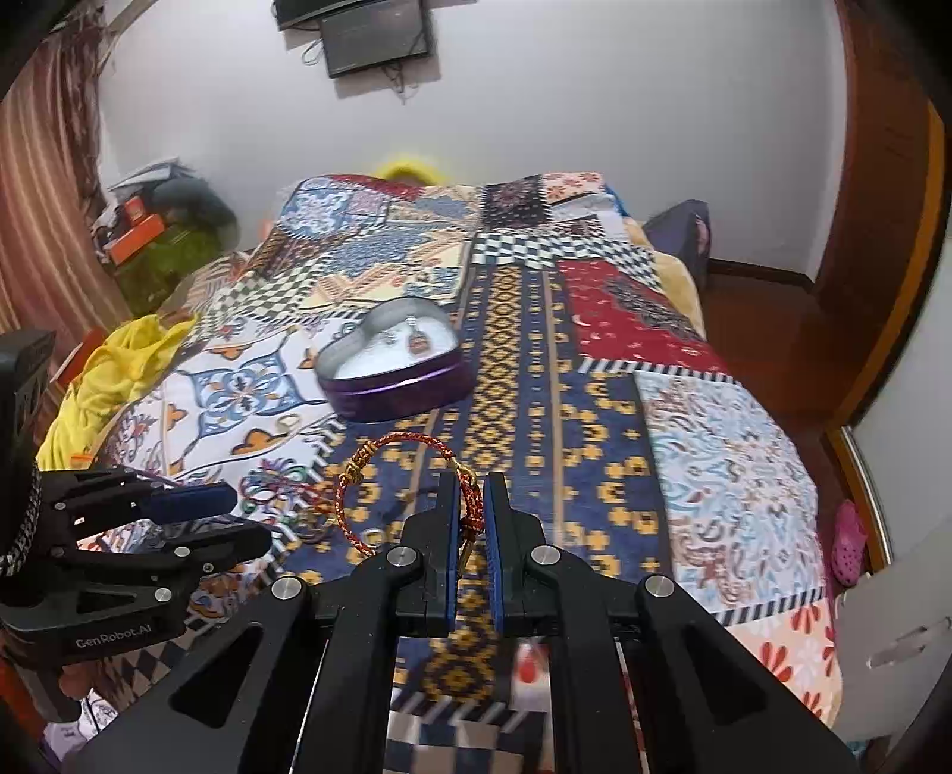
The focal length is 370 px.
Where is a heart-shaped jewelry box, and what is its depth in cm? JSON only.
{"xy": [421, 361], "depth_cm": 20.7}
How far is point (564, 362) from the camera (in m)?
0.229
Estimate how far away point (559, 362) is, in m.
0.230
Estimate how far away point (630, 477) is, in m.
0.162
